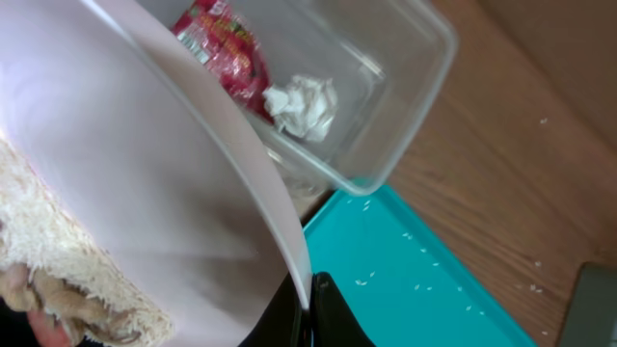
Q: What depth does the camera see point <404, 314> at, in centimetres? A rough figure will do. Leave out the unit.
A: 35
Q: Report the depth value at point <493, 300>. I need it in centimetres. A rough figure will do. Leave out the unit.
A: 38
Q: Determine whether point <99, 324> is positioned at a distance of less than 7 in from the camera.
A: Yes.
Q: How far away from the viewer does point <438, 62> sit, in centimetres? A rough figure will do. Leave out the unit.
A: 29
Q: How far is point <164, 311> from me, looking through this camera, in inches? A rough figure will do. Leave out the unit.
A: 5
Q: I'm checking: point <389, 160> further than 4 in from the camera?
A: Yes.
